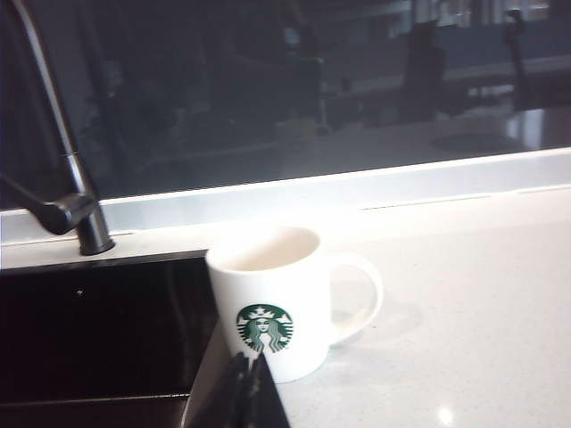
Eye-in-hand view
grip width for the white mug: 97 mm.
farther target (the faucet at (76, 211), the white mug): The faucet.
